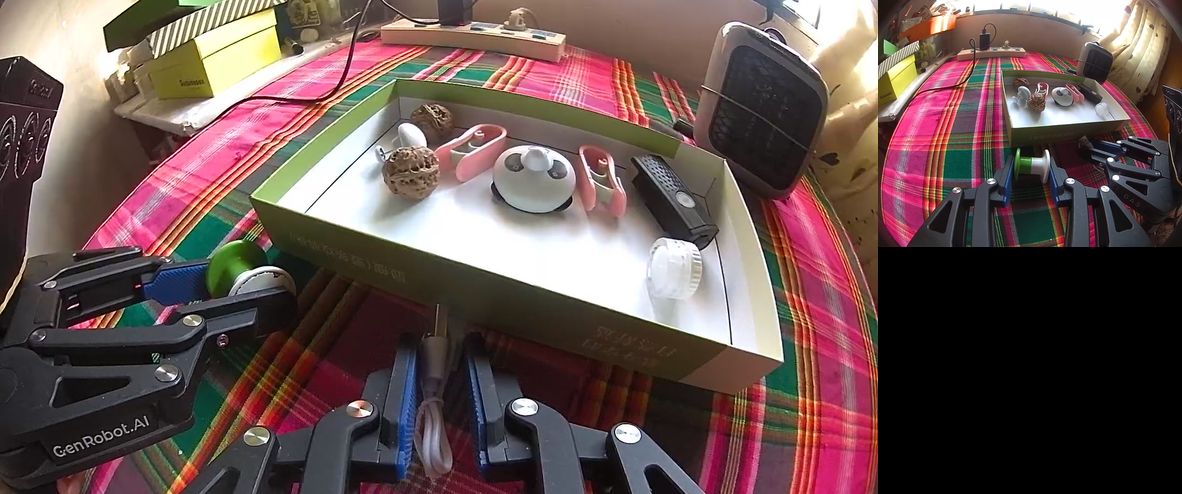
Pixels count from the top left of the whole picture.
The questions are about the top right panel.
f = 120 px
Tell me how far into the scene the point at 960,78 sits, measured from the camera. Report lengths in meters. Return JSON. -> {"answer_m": 0.225}
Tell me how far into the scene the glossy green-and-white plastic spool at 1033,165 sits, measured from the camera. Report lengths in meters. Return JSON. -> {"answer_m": 0.101}
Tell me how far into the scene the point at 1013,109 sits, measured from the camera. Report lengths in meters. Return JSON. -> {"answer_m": 0.178}
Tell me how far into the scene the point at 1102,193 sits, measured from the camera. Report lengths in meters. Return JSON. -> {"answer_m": 0.059}
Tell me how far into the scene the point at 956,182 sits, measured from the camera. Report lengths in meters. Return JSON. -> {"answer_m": 0.099}
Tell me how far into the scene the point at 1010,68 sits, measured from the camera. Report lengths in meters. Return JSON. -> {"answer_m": 0.287}
